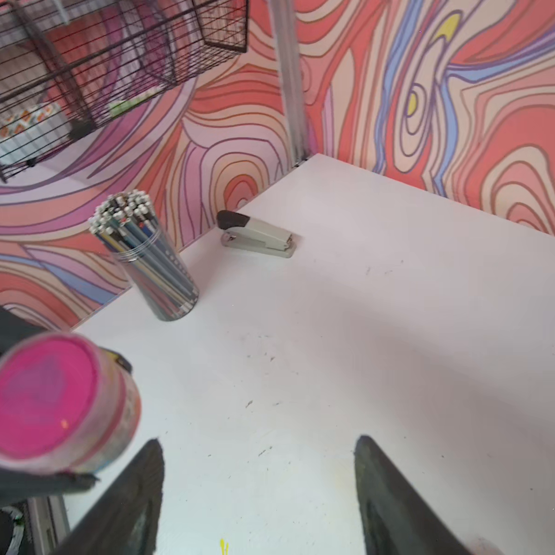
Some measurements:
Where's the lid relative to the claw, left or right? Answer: left
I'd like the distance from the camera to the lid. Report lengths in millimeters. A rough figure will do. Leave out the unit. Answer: 79
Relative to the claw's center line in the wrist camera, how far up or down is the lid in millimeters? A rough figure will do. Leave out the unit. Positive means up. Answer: 27
